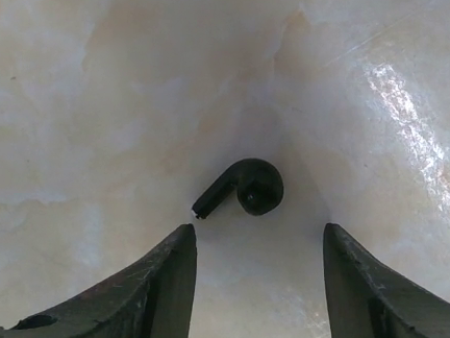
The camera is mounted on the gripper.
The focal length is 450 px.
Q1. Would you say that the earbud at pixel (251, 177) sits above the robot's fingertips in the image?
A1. yes

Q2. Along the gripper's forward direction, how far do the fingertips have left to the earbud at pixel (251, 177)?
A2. 1.0 cm

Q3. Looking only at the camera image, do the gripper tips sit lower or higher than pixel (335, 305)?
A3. higher

